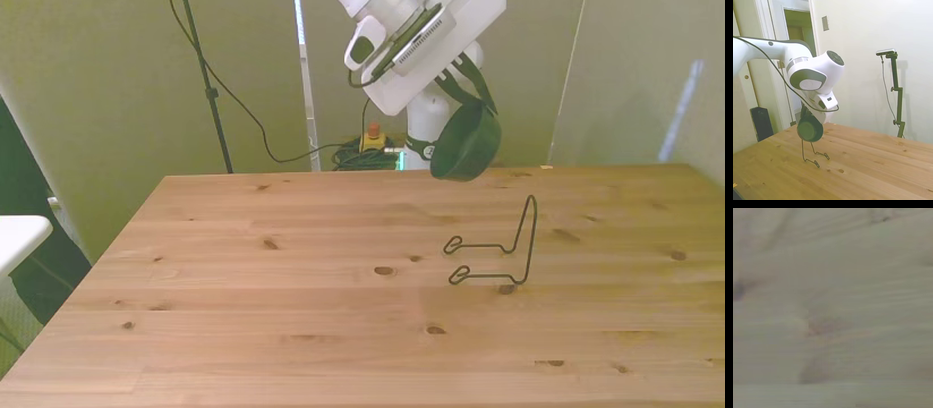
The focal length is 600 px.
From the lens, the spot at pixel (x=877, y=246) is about 53 cm away.
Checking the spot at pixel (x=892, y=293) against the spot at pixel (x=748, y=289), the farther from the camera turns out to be the spot at pixel (x=748, y=289).
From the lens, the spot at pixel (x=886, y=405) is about 50 cm away.
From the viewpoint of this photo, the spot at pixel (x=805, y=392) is 58 cm away.
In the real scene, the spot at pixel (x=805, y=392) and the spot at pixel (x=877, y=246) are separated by 16 cm, point to point.
